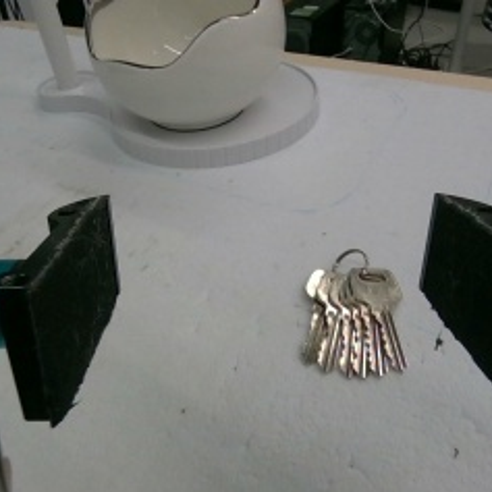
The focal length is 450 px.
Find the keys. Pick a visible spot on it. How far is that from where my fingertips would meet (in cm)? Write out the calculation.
Where the fingertips would meet: pixel (269, 274), depth ≈ 11.2 cm
Keys: pixel (353, 316), depth ≈ 19.8 cm
Forward = object depth - fingertip depth = 19.8 - 11.2 = 8.6 cm
Right of the fingertips ≈ 4.4 cm
Down from the fingertips ≈ 2.3 cm
Straight-line distance = sqrt(forward^2 + right^2 + down^2) = sqrt(8.6^2 + 4.4^2 + 2.3^2) = 9.9 cm
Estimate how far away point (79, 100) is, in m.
0.39
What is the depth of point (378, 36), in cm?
155.1
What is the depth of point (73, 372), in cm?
8.5
